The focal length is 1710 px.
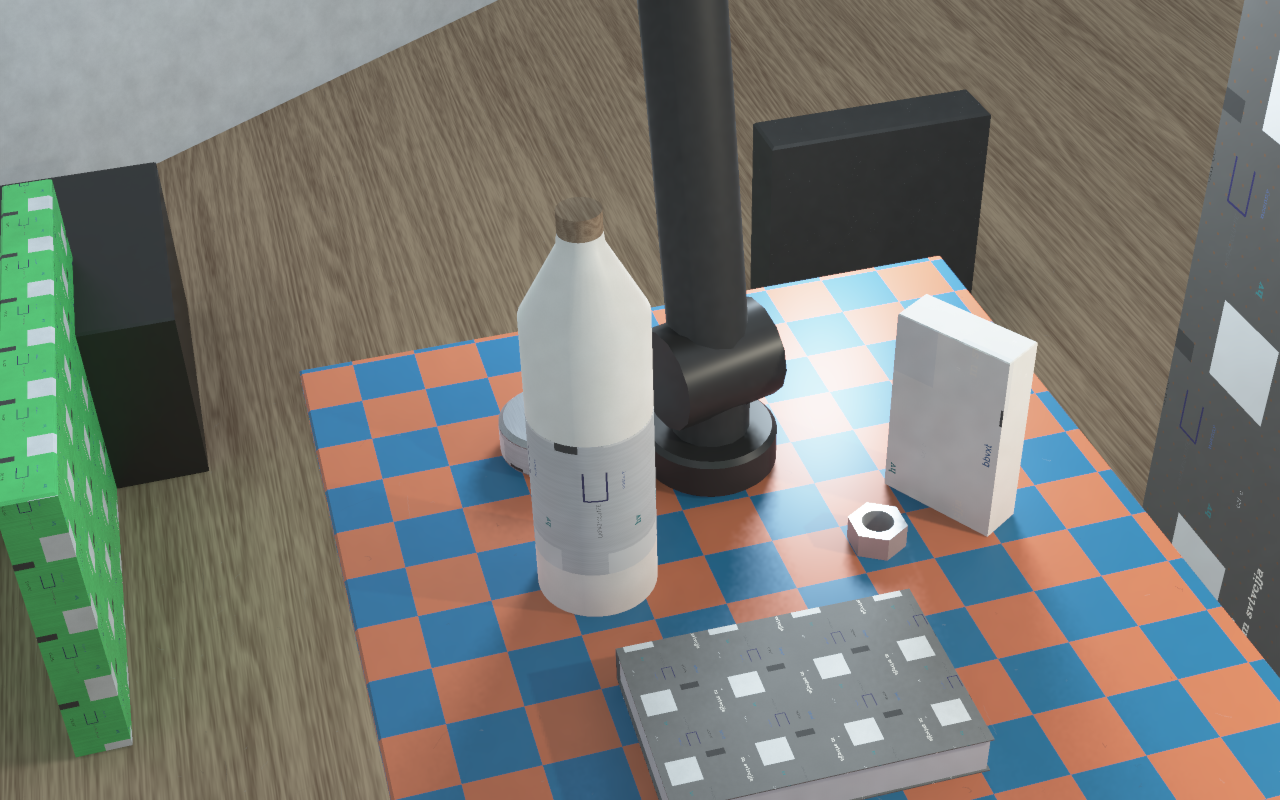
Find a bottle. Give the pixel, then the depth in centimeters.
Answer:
(589, 421), 111.6 centimeters

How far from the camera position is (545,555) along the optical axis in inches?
47.65

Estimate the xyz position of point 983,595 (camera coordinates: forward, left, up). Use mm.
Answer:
(1231, -247, -141)

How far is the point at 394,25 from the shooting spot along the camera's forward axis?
4063 millimetres

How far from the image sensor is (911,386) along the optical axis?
4.137 ft

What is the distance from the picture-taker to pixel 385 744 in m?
1.131

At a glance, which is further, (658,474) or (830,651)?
(658,474)

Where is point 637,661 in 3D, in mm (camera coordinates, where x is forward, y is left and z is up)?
(1145, 2, -175)

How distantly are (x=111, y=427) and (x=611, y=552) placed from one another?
1.744 meters

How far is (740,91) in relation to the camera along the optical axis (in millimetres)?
3876

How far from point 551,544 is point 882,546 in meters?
0.247

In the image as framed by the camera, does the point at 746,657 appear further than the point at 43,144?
No

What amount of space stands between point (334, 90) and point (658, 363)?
9.262 ft

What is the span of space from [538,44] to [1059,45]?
48.55 inches

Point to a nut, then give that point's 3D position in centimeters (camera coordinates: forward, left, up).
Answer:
(880, 540), at (125.2, -17.6, -10.3)

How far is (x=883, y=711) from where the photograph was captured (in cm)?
110.4

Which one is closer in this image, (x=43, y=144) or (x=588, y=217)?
(x=588, y=217)

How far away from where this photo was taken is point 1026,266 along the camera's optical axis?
326.7cm

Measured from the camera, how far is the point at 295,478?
9.221 feet
